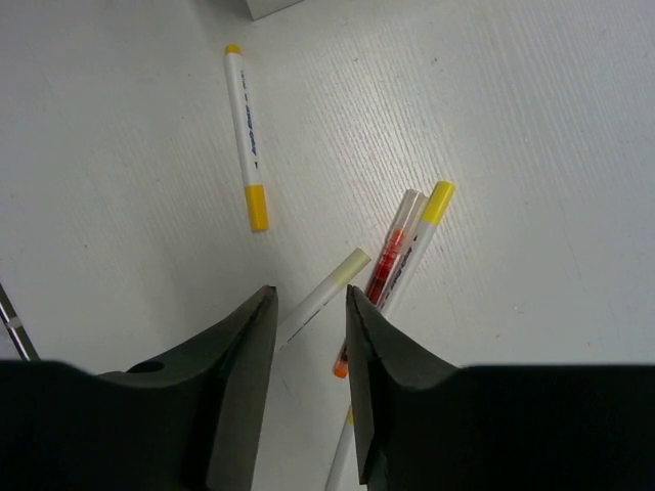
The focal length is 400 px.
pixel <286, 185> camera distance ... 277 millimeters
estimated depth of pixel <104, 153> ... 273 millimeters
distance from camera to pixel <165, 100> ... 270 millimeters
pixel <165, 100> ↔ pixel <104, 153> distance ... 56 millimeters
